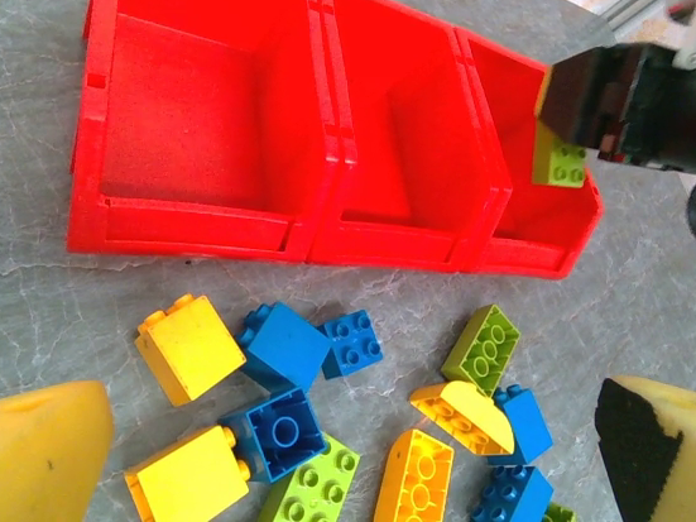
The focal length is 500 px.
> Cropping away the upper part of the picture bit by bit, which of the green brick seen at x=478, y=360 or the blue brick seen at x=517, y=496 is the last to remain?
the blue brick
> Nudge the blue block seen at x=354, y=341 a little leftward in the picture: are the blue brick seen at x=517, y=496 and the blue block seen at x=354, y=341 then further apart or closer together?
further apart
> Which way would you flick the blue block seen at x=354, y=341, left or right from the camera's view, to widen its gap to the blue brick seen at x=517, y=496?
left
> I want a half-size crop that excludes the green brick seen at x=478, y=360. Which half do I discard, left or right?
right
